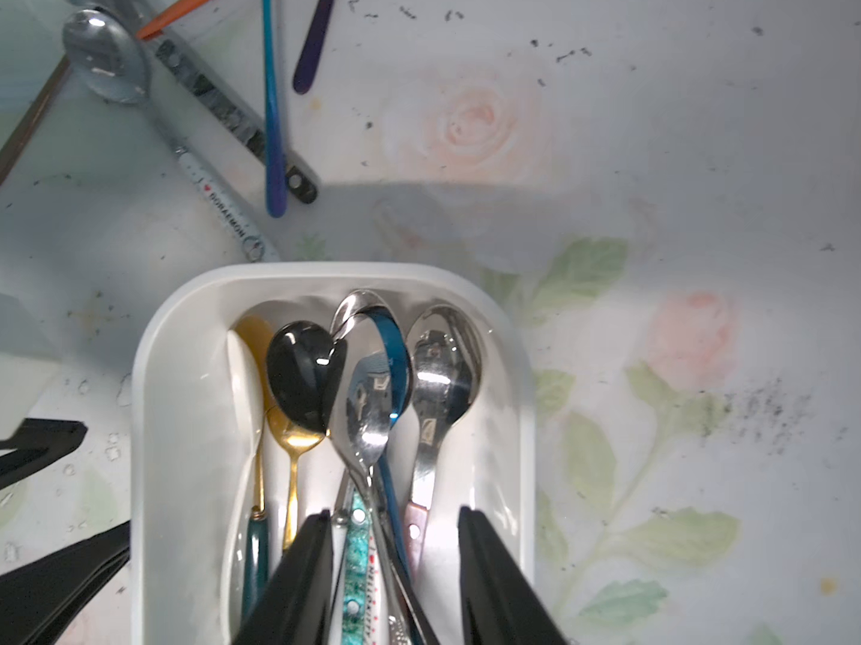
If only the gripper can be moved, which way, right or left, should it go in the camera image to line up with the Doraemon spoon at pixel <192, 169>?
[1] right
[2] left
2
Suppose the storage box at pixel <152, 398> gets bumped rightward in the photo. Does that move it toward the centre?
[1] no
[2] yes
2
